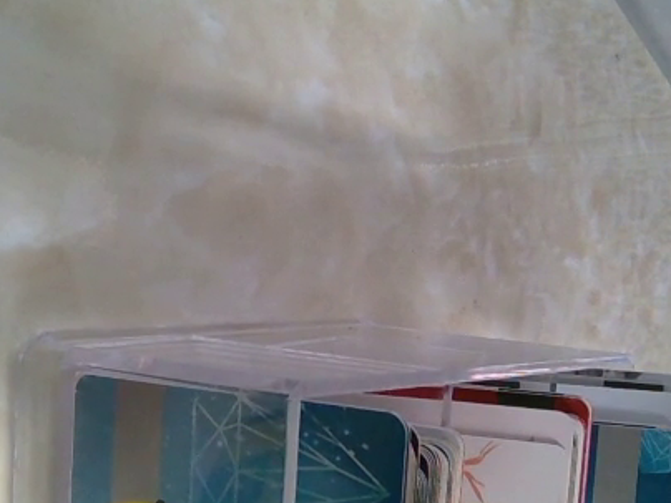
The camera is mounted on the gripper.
distant one of the surface at <357, 208>, the surface at <97, 120> = surface at <357, 208>
more distant: the surface at <505, 7> or the surface at <256, 12> = surface at <505, 7>
camera depth of the surface at <465, 103> (centimetres) = 22
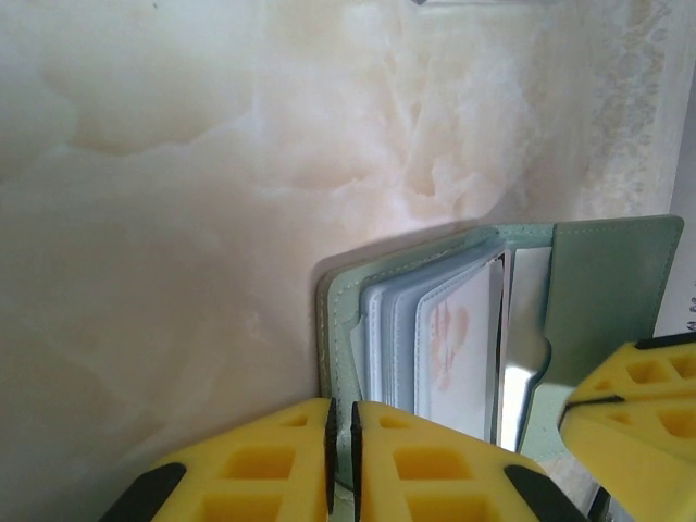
distant one of the surface at <388, 362>, the surface at <187, 454> = surface at <388, 362>
more distant: the surface at <58, 384> or the surface at <297, 239> = surface at <297, 239>
camera depth of the surface at <330, 436> (centimetres) = 8
